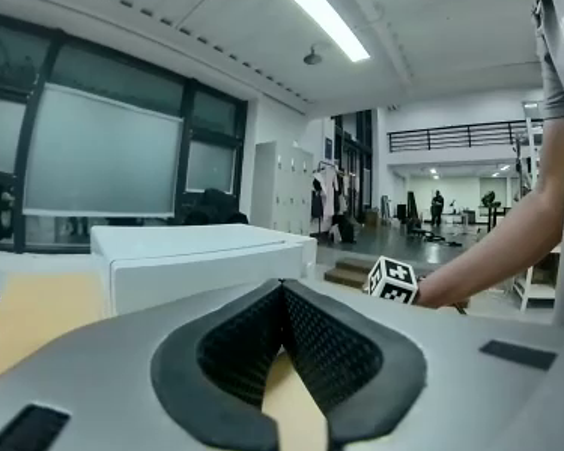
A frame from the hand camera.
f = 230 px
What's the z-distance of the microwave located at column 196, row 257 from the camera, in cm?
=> 34.4 cm.
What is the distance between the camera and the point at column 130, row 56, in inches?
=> 73.9 in.
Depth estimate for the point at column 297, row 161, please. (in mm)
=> 3199 mm.
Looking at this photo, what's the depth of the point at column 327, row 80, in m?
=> 2.952 m.
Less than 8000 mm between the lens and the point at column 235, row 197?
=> Yes.
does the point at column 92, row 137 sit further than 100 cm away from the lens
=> Yes.
